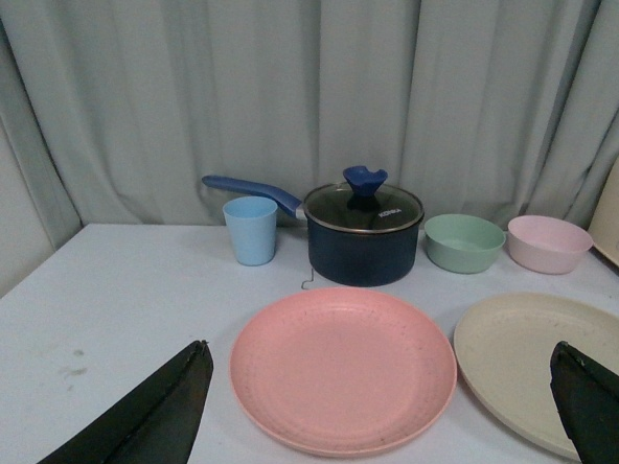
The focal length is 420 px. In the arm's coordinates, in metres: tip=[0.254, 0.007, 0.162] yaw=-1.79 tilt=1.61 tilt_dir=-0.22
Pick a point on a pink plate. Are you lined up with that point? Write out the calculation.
Pink plate: at (342, 371)
Going straight down, the gripper lands: below the image
Offset right in the image ~ 0.012 m
Offset up in the image ~ 0.256 m
Image right, in the arm's axes = (cos(yaw), sin(yaw)) = (cos(-1.79), sin(-1.79)) = (-0.217, -0.976)
Image up, in the arm's axes = (-sin(yaw), cos(yaw)) = (0.976, -0.217)
Move = offset right * image right + offset up * image up = 0.012 * (-0.217, -0.976) + 0.256 * (0.976, -0.217) = (0.247, -0.067) m
Goal = tip + move = (0.254, 0.007) + (0.247, -0.067) = (0.501, -0.060) m
Length of the move = sqrt(0.247**2 + (-0.067)**2) = 0.256 m
Lined up (within 0.02 m)? 0.256 >= 0.02, so no
